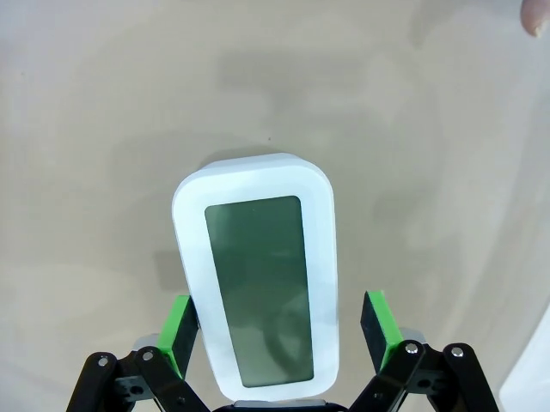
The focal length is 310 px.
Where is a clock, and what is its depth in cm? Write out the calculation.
Pixel: (259, 275)
Opposite edges: (188, 287), (336, 270)
Size in the image = √((336 − 188)² + (287 − 270)²) = 149 px
Physical size ≈ 6.8 cm
Distance = focal length × physical size ÷ size in the image = 310 × 6.8 ÷ 149 = 14.1 cm
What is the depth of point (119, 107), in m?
0.155
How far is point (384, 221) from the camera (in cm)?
18.5
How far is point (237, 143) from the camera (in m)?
0.166
